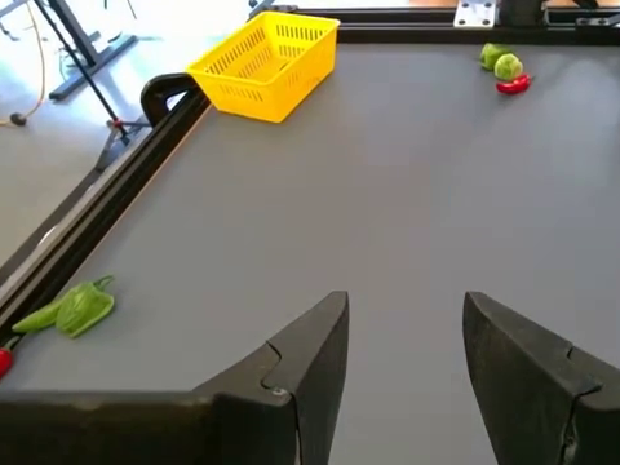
Prompt: How far is it from the fingertips to the green pepper near (78, 310)? Use inches. Leave out the unit.
Response: 11.4

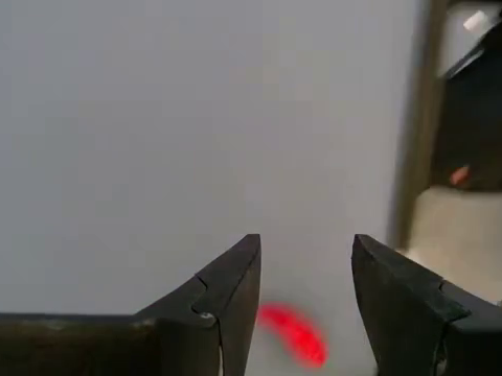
Prompt: How far is it from the fingertips to the red chili near (294, 333)? Use inches. Leave out the unit.
Response: 4.3

